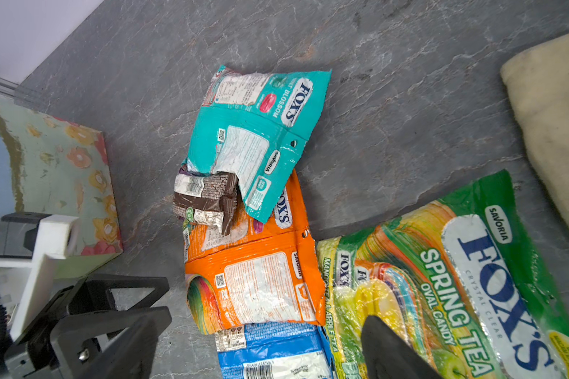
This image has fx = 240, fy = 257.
Question: Of the two upright gridlines in a rule-of-thirds overlay, which one, right or left, is more distant from the green packet located at (447, 272)?
Answer: left

Question: Turn the picture a quarter turn clockwise: would the teal packet located at (260, 111) be below or above the green packet located at (447, 272)?
Answer: above

Question: Measuring in pixels up from the bottom edge of the photo, is the teal packet located at (260, 111) at a lesser height than the blue packet located at (267, 352)?
Answer: no

Question: Scrolling through this picture from its lower end, which of the blue packet located at (267, 352) or the teal packet located at (260, 111) do you come across first?
Answer: the blue packet

